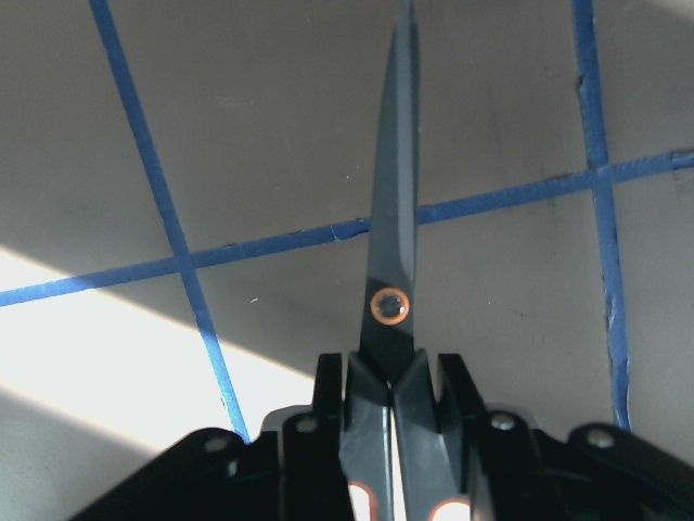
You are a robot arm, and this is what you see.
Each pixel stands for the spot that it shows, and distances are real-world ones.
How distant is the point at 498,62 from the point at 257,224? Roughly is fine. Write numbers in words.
Fifteen centimetres
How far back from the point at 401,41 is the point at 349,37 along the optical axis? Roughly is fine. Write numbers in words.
Twelve centimetres
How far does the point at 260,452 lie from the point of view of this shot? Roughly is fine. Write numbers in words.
Eleven centimetres
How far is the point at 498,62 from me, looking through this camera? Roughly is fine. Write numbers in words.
Twenty-five centimetres
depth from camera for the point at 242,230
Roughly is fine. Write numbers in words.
Twenty-nine centimetres
